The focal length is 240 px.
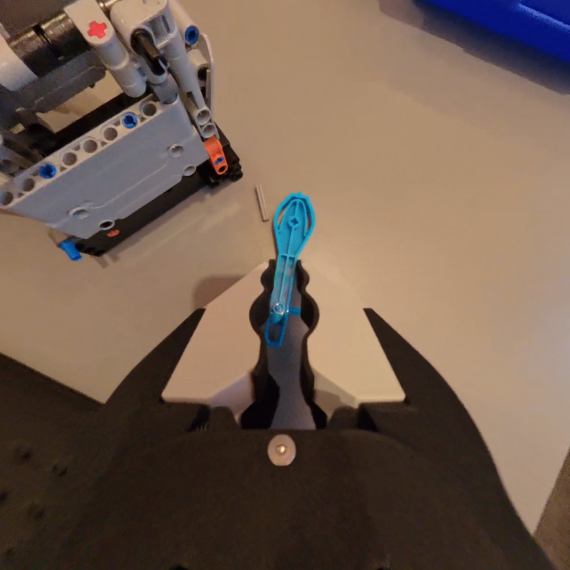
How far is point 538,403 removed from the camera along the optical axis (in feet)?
0.524

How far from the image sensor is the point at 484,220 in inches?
6.47

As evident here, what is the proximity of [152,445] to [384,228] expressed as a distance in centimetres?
16.3

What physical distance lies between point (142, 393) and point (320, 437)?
0.155 ft

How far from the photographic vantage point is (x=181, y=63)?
0.247ft

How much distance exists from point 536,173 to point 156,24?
23.5 cm

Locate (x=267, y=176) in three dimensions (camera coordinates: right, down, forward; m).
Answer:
(-0.012, -0.072, 0.159)

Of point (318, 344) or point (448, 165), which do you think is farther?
point (448, 165)

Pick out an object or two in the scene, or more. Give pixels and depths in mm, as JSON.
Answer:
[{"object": "blue bin", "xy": [508, 28], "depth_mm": 158}, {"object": "short grey axle", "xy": [261, 202], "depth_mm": 155}]

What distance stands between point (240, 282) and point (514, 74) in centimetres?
24.4

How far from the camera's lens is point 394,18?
16.8cm

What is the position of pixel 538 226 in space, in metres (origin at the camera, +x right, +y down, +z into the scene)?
(0.176, -0.041, 0.166)

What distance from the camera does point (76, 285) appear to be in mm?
149

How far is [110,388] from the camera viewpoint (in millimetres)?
147

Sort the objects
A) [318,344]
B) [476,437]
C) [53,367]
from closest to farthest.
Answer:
[476,437]
[318,344]
[53,367]

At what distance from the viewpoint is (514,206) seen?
0.166 metres

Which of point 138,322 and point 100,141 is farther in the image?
point 138,322

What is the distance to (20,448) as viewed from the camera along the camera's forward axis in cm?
12.6
